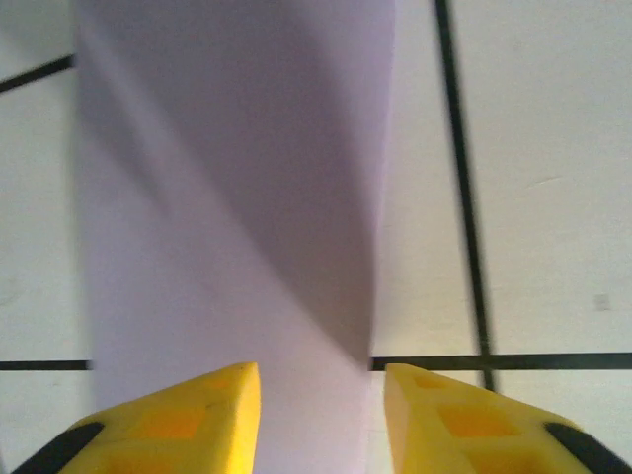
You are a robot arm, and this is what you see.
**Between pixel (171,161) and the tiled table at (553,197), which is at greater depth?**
It's pixel (171,161).

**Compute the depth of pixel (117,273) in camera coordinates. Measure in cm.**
It's 12.8 centimetres away.

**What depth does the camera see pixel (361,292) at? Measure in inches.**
Depth: 4.0 inches.

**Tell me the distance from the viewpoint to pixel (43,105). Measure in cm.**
It's about 12.7 centimetres away.

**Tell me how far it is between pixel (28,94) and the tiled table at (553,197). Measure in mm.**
Around 158 millimetres, point to point.

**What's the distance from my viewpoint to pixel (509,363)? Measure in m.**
It's about 0.092 metres away.

